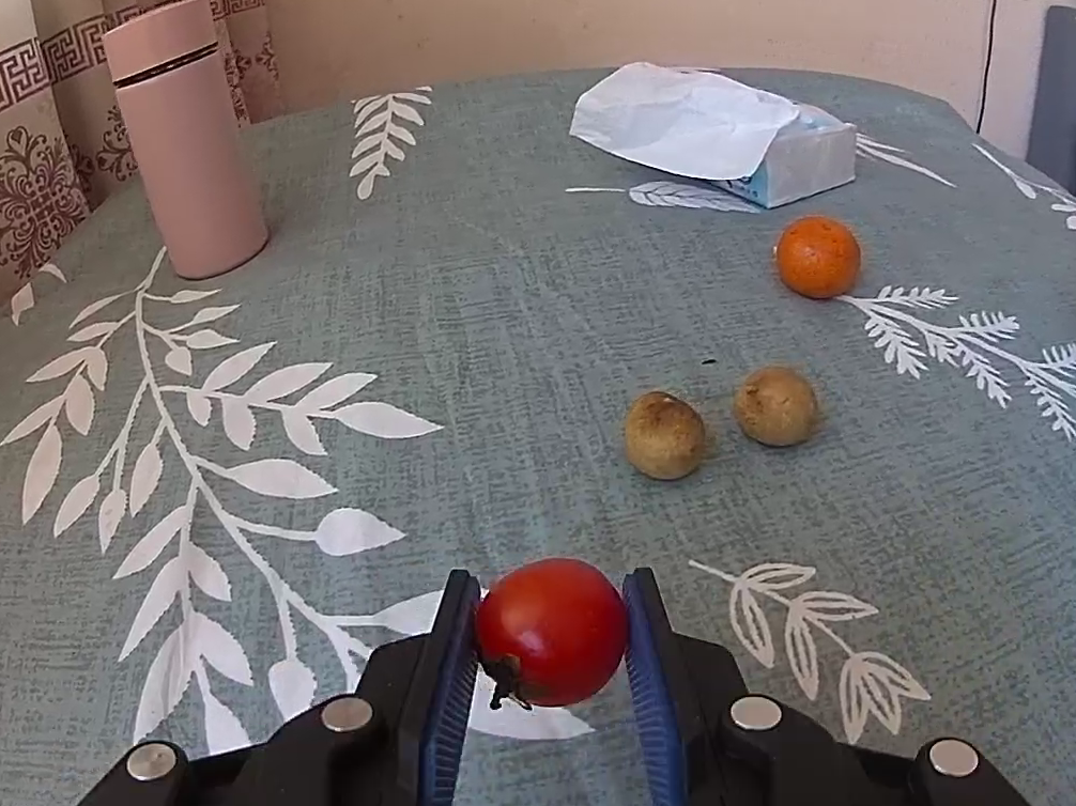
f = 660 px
Where is the tissue box at column 810, row 157 relative to the round red tomato at column 554, row 624 in the image, left or right?
Right
Which direction on screen, down or up, brings the tissue box at column 810, row 157 to the round red tomato at column 554, row 624?
Down
What depth direction, closer to the camera or farther from it, takes the brown round fruit at column 661, row 432 to the round red tomato at column 554, row 624?
Closer
In image coordinates, must the tissue box at column 810, row 157 move up or down to reach the brown round fruit at column 661, row 432?
Down
In this wrist-camera image, is the brown round fruit at column 661, row 432 farther from the camera than the tissue box at column 810, row 157 or closer to it?
Closer
Does the brown round fruit at column 661, row 432 have a width larger than 0.051 m? (yes/no)
No
